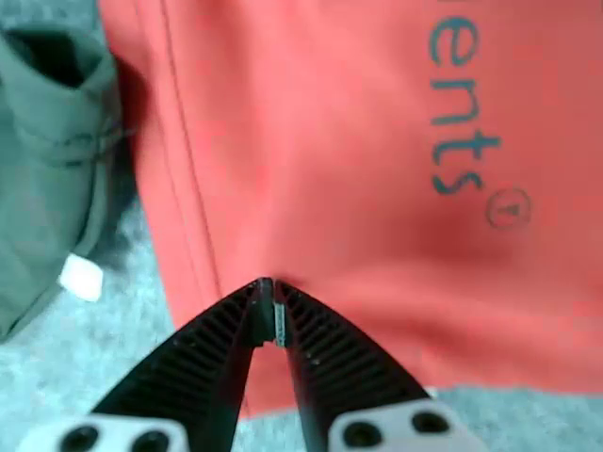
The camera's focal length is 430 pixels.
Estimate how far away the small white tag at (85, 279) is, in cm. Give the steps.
Actual size ≈ 1.3 cm
Edge pixels: (62, 270), (101, 286)
Size in the image = sqrt((101 - 62)^2 + (286 - 270)^2) = 42 px
Depth = focal length * actual size / size in the image = 430 * 1.3 / 42 = 13.3 cm
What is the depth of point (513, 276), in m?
0.123
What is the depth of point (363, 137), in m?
0.110
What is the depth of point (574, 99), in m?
0.105
